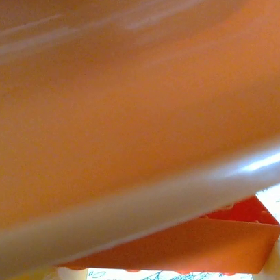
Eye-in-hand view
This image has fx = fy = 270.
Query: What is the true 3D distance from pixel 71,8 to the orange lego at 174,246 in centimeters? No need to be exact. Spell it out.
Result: seven centimetres
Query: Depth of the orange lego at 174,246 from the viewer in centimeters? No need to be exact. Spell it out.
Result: seven centimetres
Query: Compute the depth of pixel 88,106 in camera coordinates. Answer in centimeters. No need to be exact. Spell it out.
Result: eight centimetres
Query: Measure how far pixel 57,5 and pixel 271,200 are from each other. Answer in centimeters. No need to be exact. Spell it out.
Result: eleven centimetres
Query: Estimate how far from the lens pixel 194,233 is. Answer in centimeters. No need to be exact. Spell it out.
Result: seven centimetres
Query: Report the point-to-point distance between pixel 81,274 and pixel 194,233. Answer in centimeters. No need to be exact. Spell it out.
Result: four centimetres
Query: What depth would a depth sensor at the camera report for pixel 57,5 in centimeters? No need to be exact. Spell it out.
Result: seven centimetres
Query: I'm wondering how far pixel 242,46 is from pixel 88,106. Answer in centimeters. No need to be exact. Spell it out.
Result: five centimetres
